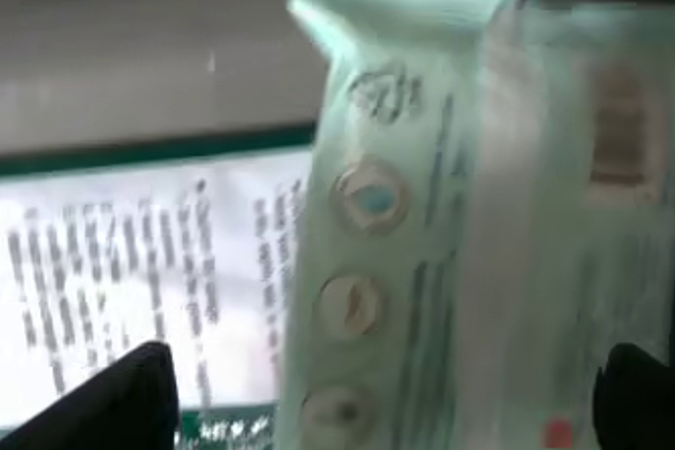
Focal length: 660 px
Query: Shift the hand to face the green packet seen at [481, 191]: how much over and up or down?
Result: 18 millimetres to the right, then 16 millimetres up
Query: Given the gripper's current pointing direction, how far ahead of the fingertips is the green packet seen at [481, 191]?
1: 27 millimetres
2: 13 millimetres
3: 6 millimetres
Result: 1: 27 millimetres
